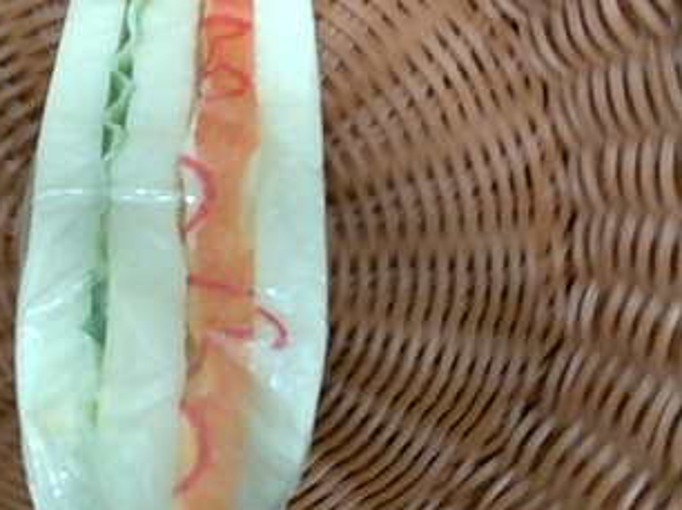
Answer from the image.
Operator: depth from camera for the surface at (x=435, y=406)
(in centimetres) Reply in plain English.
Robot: The surface at (x=435, y=406) appears at a camera distance of 24.1 centimetres.
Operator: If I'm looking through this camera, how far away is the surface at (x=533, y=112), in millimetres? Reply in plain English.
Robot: The depth of the surface at (x=533, y=112) is 222 millimetres.
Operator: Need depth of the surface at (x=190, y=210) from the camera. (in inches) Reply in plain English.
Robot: Measured from the camera, the surface at (x=190, y=210) is 5.5 inches away.
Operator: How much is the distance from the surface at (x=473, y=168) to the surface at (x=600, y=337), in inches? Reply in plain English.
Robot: Straight-line distance, the surface at (x=473, y=168) to the surface at (x=600, y=337): 2.1 inches.
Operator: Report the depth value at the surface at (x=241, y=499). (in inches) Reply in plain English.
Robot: Measured from the camera, the surface at (x=241, y=499) is 5.0 inches away.
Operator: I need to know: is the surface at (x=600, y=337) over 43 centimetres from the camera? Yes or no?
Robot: no
